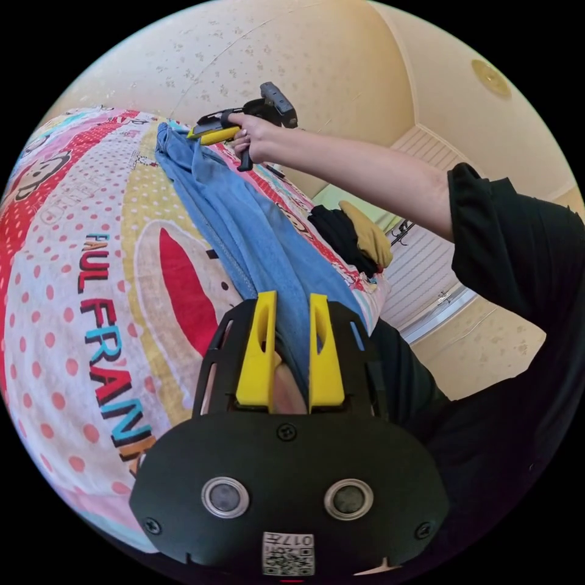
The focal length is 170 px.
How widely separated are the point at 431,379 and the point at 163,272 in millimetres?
686

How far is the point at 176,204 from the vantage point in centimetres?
19.0

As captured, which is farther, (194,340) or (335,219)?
(335,219)

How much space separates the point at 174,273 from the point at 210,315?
2.07 inches

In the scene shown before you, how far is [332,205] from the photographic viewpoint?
80.51 inches

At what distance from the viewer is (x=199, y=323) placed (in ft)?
0.399

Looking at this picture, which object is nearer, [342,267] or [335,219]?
[342,267]

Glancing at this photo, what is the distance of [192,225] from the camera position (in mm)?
185

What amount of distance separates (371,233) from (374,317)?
16.78 inches

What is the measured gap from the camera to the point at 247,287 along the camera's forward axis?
17.3cm

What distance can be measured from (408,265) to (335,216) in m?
1.859

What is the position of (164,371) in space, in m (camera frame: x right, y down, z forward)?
(-0.081, 0.045, 0.082)

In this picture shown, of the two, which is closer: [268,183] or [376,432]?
[376,432]

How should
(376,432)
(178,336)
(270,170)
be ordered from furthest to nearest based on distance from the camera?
1. (270,170)
2. (178,336)
3. (376,432)

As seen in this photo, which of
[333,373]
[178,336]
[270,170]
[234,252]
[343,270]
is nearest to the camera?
[333,373]

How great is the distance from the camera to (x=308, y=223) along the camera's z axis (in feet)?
2.321

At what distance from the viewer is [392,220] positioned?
1.874 metres

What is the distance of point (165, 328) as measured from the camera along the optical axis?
9.9cm

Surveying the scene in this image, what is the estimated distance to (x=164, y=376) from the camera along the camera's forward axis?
0.080 metres

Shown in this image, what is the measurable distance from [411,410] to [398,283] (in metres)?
2.200

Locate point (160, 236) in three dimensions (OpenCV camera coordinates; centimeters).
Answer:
(-14.2, -6.6, 14.1)

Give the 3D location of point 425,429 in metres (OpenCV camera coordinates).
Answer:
(0.338, 0.341, 0.289)

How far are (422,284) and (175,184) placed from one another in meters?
2.601
